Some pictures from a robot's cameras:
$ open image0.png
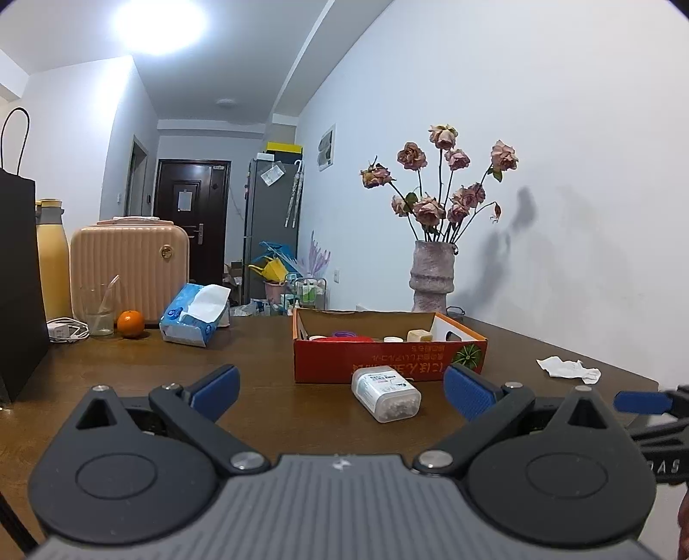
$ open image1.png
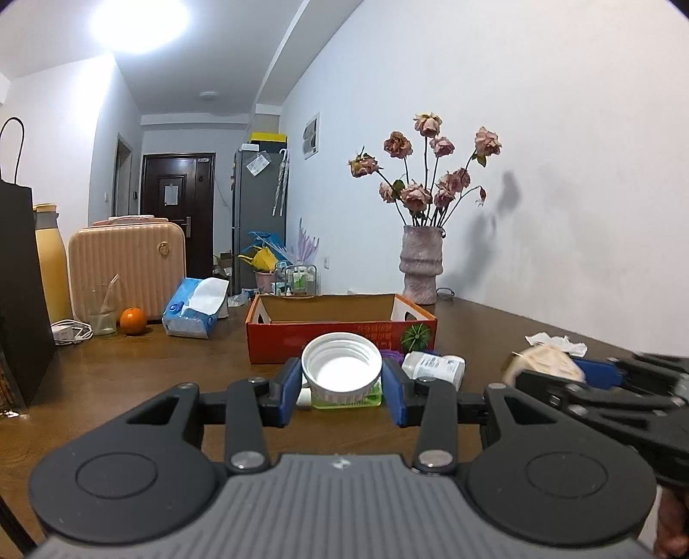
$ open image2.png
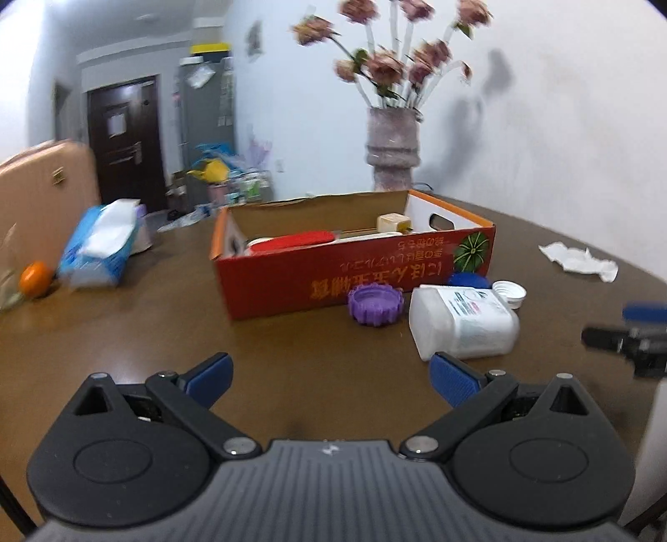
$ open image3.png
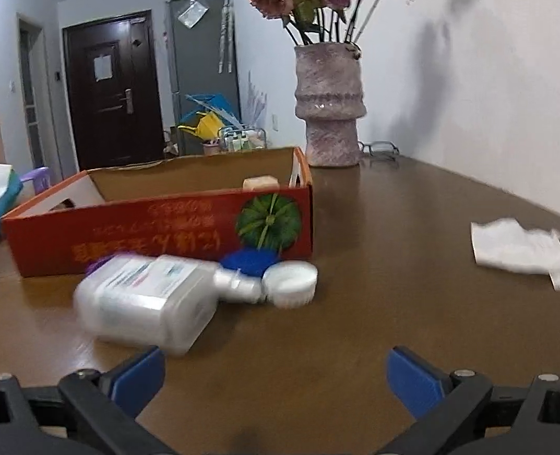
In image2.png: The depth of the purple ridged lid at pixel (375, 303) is 29 cm.
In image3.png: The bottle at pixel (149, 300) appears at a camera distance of 23 cm.
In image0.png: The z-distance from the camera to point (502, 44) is 78 cm.
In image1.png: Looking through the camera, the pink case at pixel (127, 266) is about 62 cm away.
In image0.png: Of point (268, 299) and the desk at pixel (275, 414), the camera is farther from point (268, 299).
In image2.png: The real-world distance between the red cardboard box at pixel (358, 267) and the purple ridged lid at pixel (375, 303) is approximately 4 cm.
